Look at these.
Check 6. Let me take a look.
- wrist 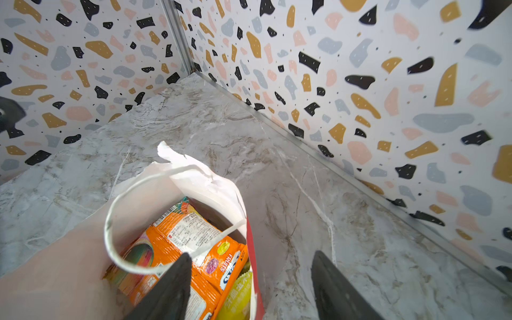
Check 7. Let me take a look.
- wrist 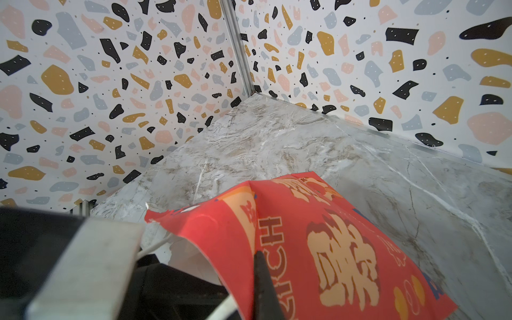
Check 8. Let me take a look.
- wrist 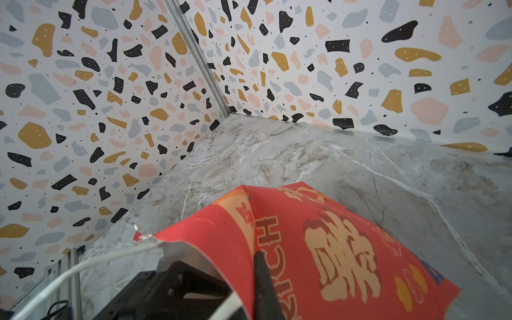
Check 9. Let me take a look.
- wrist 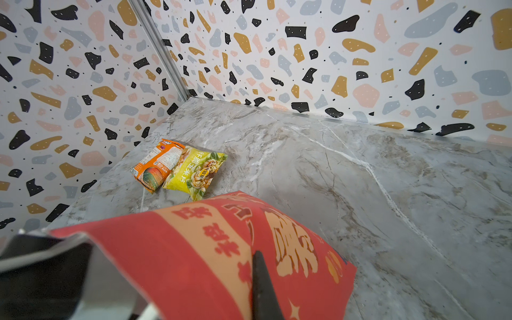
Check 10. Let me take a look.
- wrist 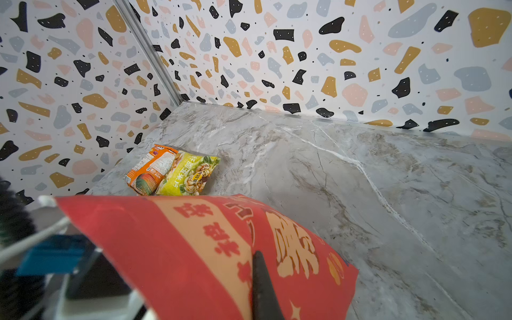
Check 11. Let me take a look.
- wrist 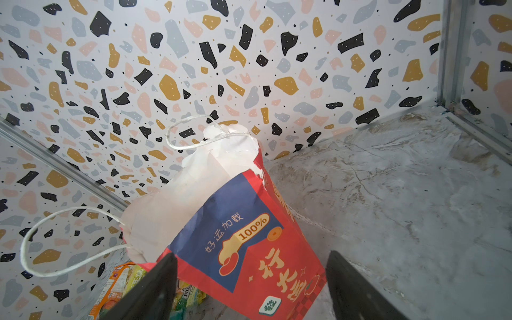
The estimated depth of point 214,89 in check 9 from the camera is 0.715 m.
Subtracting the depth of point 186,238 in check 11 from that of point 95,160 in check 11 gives 0.530 m.
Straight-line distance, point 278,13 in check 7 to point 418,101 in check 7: 0.413 m.
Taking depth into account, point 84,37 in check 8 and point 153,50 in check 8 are 0.176 m apart.
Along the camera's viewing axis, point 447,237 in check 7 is 0.283 m out.
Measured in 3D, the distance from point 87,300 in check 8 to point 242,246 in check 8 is 0.603 m.
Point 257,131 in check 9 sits 0.539 m from the camera.
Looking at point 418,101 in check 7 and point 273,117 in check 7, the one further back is point 273,117 in check 7.
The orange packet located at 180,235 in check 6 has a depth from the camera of 0.236 m.
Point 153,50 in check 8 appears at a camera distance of 0.619 m.
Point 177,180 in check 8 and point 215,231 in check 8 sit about 0.605 m from each other.
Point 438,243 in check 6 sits 0.364 m from the camera.
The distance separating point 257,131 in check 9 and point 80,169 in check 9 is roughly 0.586 m.
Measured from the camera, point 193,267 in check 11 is 0.164 m away.
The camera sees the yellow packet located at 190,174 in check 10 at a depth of 0.430 m.
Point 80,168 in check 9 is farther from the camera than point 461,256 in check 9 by 0.321 m.
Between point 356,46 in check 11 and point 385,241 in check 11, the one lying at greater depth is point 356,46 in check 11.
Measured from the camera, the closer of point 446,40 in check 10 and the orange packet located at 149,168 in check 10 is point 446,40 in check 10.
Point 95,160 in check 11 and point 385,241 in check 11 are 0.919 m apart.
